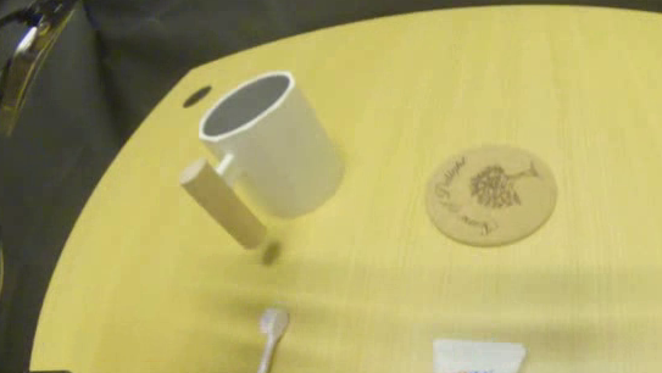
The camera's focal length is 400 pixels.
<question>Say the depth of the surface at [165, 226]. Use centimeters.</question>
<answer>Approx. 41.4 cm</answer>
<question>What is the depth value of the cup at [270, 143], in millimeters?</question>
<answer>Approx. 265 mm</answer>
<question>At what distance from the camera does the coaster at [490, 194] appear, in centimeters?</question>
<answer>Approx. 25.8 cm</answer>
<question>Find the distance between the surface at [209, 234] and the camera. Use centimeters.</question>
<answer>Approx. 36.5 cm</answer>
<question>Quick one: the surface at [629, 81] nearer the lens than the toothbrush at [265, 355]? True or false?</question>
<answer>False</answer>
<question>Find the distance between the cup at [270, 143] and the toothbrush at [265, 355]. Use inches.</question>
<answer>Approx. 6.3 in</answer>
